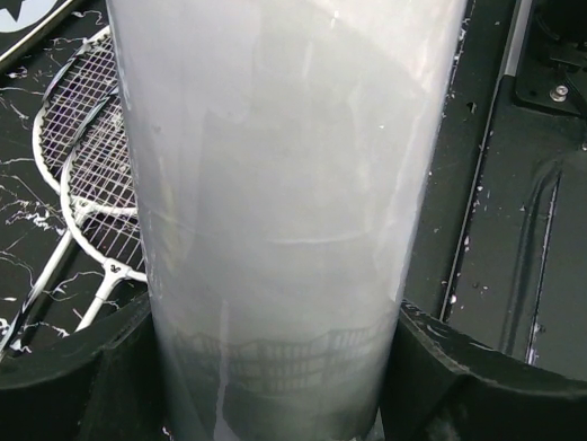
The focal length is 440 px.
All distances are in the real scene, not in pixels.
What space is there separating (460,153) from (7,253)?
402mm

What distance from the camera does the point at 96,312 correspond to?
1.076 ft

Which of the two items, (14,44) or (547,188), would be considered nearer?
(547,188)

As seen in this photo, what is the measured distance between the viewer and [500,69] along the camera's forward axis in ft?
1.414

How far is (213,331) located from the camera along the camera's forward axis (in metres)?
0.081

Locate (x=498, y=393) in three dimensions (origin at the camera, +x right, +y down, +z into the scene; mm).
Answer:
(30, 26, 65)

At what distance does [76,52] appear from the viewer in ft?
1.435

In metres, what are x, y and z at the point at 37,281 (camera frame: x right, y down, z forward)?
(-0.204, 0.049, 0.340)

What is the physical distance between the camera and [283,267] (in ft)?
0.240

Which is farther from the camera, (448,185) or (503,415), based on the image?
(448,185)

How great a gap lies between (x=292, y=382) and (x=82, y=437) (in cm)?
3.8

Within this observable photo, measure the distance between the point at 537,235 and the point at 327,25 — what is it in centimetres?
35.4

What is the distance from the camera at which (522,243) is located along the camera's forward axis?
352 millimetres

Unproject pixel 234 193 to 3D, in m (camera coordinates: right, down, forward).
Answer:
(-0.009, -0.004, 0.068)

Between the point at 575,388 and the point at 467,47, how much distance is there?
436 mm

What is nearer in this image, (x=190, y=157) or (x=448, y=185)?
(x=190, y=157)

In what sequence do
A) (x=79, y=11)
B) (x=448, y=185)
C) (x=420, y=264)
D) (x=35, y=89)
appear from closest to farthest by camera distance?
(x=420, y=264) < (x=448, y=185) < (x=35, y=89) < (x=79, y=11)

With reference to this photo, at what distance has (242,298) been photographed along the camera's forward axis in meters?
0.076

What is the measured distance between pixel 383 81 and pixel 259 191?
2.4cm

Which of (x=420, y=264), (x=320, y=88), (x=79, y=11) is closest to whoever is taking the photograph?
(x=320, y=88)

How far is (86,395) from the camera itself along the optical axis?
0.068 meters

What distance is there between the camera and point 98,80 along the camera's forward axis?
42.9 cm
